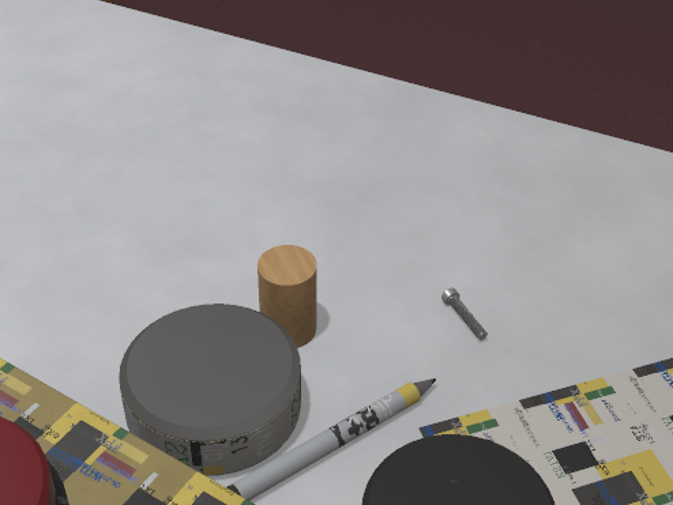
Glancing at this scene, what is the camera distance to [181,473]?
0.445 meters

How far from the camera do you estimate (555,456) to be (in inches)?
19.25

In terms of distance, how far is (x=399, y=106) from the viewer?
0.715 meters

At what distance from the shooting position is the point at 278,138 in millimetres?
687

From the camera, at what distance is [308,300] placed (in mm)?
534

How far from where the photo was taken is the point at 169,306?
573 millimetres
